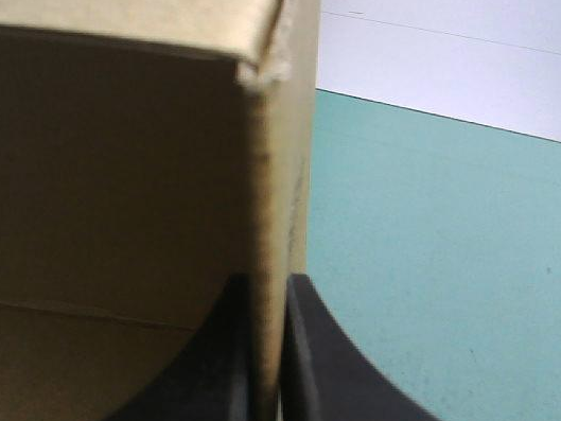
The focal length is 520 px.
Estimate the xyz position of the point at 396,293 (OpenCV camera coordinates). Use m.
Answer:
(0.073, 0.052, 0.339)

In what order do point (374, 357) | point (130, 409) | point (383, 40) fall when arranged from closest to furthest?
point (130, 409)
point (374, 357)
point (383, 40)

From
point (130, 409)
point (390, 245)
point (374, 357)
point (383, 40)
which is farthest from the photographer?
point (383, 40)

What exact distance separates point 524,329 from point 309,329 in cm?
28.0

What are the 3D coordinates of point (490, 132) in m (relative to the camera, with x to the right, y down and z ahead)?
(0.181, -0.068, 0.457)

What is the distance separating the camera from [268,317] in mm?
89

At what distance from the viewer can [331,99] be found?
0.47 metres

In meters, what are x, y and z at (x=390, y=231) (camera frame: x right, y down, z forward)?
(0.077, 0.015, 0.373)

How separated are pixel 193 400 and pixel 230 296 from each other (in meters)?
0.04

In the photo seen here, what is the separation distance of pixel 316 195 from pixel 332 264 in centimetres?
6.2

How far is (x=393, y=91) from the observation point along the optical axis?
48.3 centimetres

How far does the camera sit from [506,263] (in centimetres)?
36.3

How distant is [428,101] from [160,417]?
454 millimetres

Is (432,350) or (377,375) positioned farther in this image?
(432,350)

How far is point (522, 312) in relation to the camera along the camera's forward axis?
338mm

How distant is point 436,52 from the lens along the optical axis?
53.9cm

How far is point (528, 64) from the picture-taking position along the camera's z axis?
54.0 centimetres

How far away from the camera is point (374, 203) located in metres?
0.39

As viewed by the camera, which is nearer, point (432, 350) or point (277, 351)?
point (277, 351)

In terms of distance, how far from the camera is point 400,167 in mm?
418

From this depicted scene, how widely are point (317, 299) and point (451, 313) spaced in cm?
25.0

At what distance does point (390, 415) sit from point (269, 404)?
3.2 cm

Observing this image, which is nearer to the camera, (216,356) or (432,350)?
(216,356)
